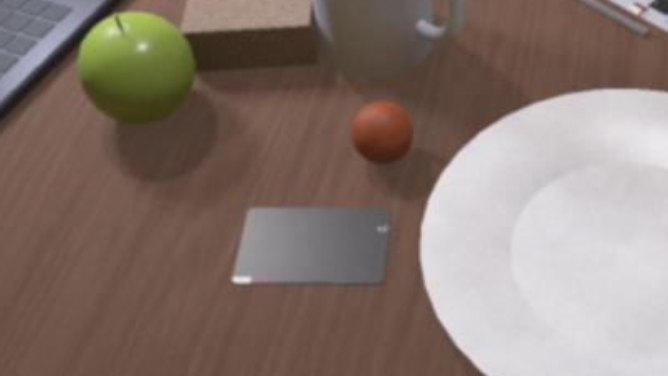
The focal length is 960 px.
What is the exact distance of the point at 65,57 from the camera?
70.2cm

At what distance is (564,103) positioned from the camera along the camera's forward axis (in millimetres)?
584

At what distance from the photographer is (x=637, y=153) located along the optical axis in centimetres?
56.3

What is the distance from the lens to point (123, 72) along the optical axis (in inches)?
23.64

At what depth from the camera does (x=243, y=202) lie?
1.940 ft

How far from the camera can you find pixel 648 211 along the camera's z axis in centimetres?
53.6
